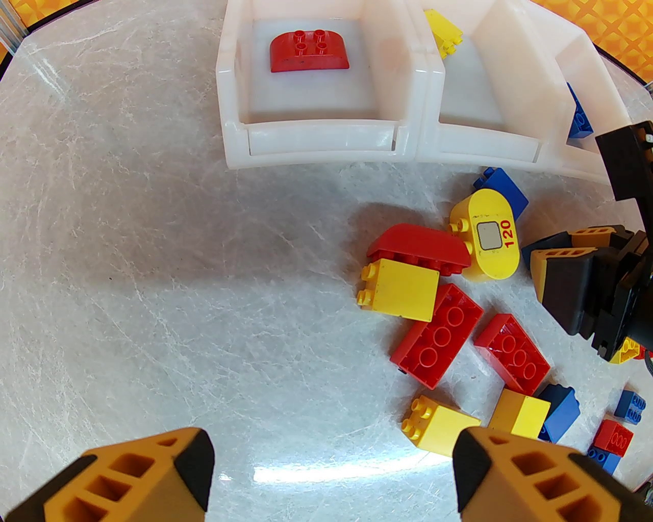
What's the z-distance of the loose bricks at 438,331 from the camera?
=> 21.2 centimeters.
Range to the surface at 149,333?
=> 21.2 centimeters.
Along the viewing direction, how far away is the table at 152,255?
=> 21.7 centimeters.
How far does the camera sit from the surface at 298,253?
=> 22.7 centimeters.
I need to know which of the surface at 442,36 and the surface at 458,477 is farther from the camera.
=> The surface at 442,36.
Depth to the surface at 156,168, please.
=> 22.3 centimeters.
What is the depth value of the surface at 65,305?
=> 20.6 centimeters.
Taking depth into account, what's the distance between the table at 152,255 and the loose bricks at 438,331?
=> 20.1 centimeters.
